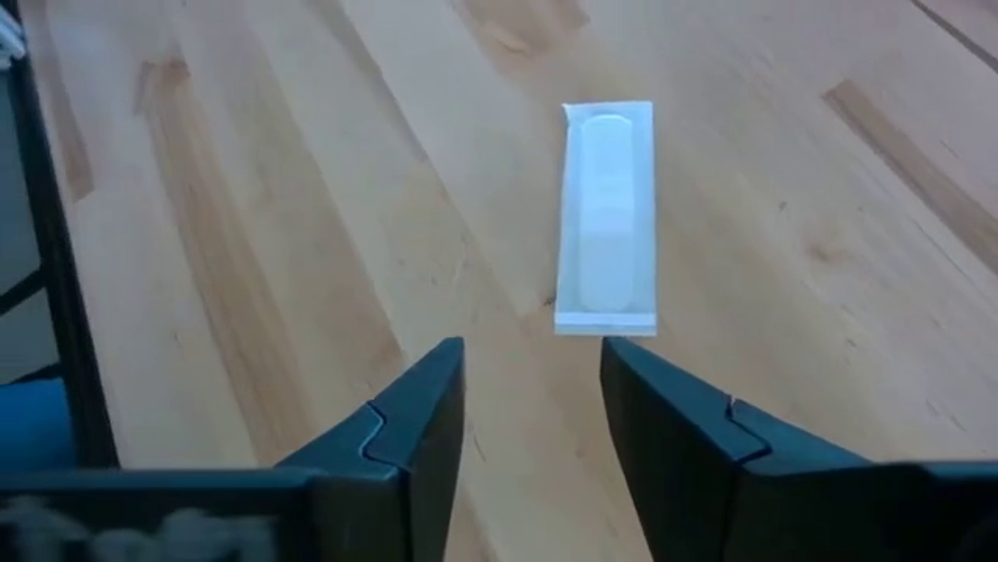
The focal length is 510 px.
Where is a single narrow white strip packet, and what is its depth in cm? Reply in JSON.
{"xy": [607, 219], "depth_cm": 18.5}
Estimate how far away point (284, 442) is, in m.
0.201
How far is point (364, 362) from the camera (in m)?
0.200
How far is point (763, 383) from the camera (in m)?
0.159
